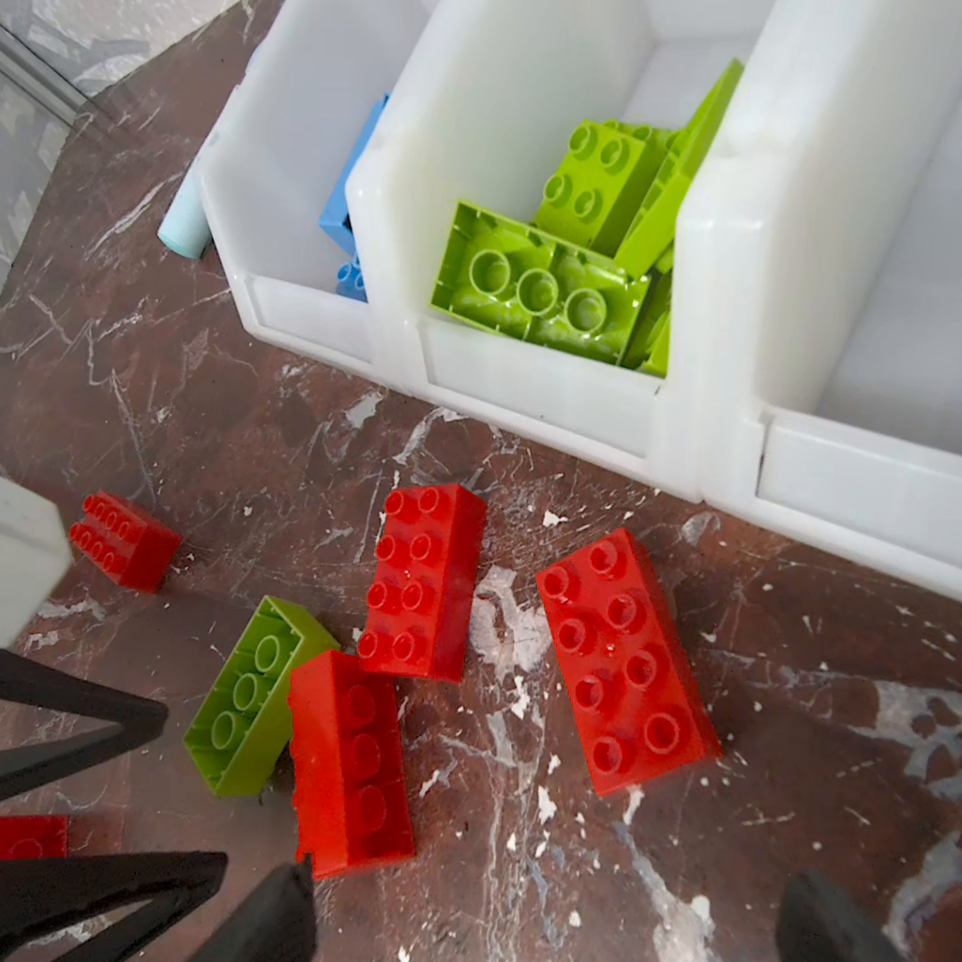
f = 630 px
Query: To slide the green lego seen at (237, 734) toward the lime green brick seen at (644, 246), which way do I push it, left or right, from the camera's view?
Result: Right.
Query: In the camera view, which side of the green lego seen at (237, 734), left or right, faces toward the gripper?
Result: Right.
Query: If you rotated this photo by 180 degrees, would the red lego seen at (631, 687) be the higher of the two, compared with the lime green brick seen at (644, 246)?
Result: Yes.
